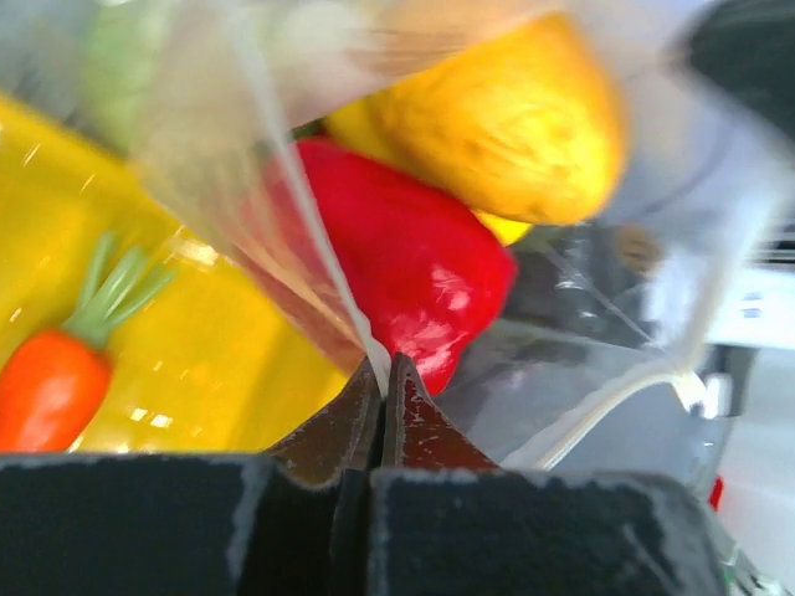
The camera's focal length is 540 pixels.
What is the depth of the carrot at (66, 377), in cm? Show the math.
Real size: about 4.0 cm
Edges: (19, 346), (101, 401)
Apparent size = sqrt((101 - 19)^2 + (401 - 346)^2) = 99 px
Distance from the camera = focal length * real size / apparent size = 540 * 4.0 / 99 = 21.8 cm
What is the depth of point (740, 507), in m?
1.929
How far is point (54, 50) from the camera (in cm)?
25.4
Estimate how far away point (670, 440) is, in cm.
64.0
